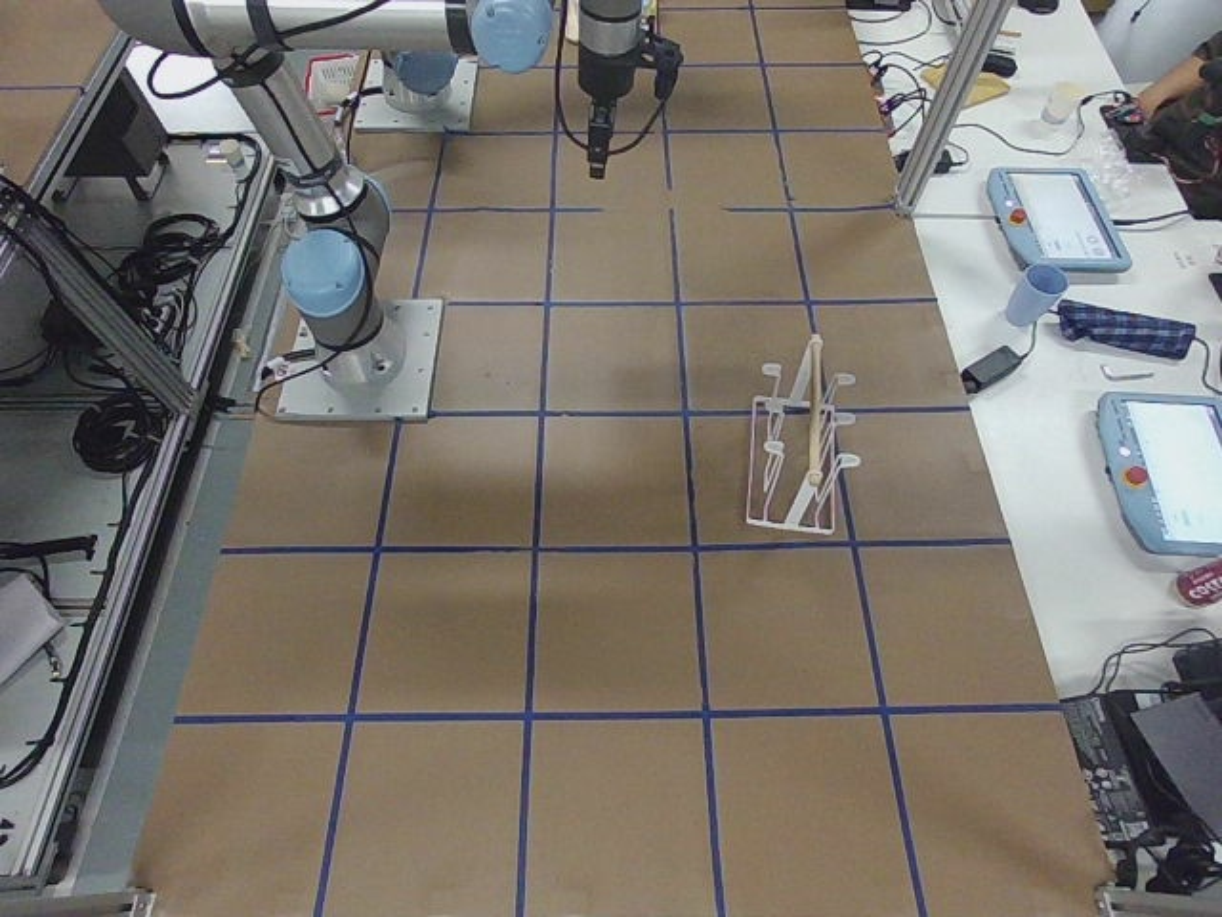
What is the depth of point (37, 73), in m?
1.598
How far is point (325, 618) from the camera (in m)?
1.012
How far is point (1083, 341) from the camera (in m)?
1.340
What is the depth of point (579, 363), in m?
1.230
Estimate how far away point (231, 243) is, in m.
2.282
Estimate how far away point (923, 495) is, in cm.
109.7
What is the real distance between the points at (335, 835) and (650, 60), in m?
1.037
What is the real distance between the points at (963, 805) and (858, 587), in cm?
29.5
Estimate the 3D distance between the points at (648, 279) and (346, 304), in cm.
55.2
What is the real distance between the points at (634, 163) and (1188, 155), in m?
1.373
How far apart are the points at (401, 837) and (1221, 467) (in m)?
1.387
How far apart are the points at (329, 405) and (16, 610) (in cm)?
110.7
